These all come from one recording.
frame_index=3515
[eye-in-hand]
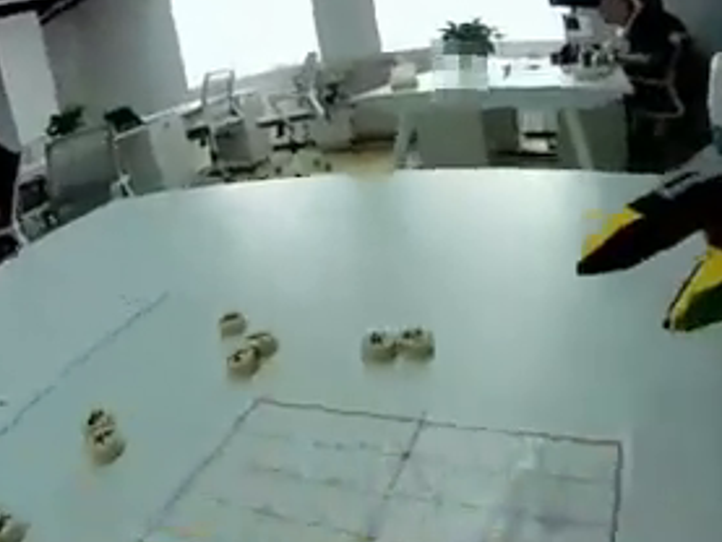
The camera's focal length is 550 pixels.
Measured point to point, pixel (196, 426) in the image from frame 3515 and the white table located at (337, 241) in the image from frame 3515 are 328 mm apart.
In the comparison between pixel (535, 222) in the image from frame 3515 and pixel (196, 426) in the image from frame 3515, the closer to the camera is pixel (196, 426) in the image from frame 3515.
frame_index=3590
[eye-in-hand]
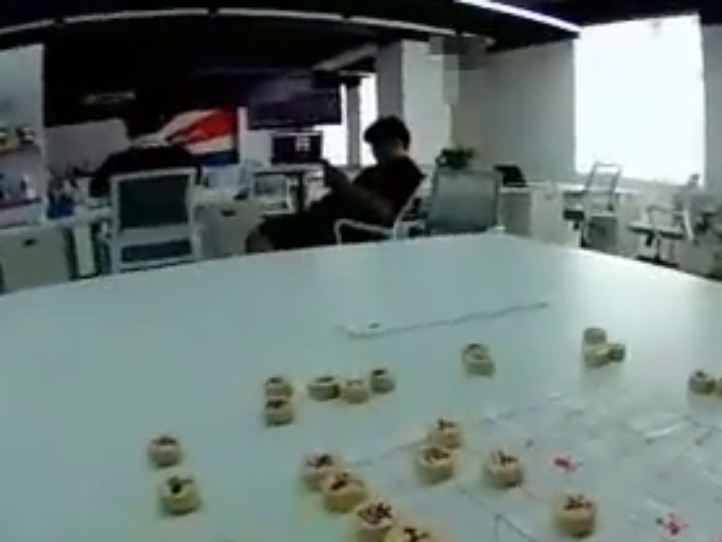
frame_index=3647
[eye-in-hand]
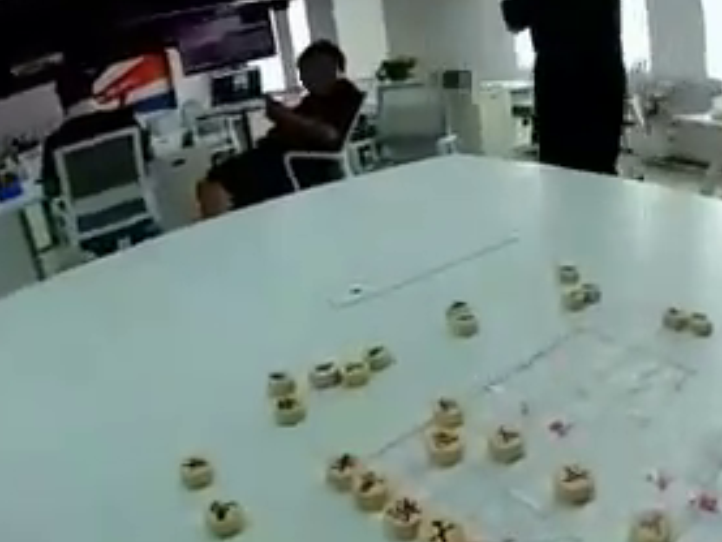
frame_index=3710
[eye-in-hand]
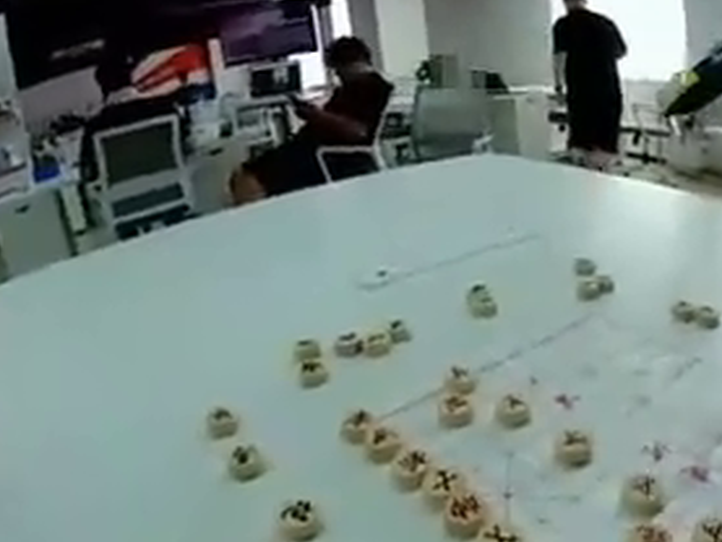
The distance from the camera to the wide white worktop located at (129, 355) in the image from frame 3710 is 556 mm.
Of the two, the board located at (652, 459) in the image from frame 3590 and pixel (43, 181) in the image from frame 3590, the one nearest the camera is the board located at (652, 459) in the image from frame 3590.
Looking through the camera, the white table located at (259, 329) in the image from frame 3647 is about 588 mm away.
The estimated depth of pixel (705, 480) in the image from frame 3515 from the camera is 239 mm.
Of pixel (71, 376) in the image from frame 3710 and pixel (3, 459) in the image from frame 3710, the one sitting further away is pixel (71, 376) in the image from frame 3710.
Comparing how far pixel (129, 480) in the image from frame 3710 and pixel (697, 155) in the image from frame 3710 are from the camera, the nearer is pixel (129, 480) in the image from frame 3710.
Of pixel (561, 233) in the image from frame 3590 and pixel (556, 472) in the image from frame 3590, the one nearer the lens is pixel (556, 472) in the image from frame 3590.
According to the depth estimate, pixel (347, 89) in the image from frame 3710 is 2627 mm from the camera.
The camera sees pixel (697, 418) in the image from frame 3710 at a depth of 345 mm.
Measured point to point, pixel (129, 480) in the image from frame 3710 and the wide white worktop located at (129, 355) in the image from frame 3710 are 223 mm apart.
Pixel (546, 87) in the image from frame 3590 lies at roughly 5732 mm from the camera.
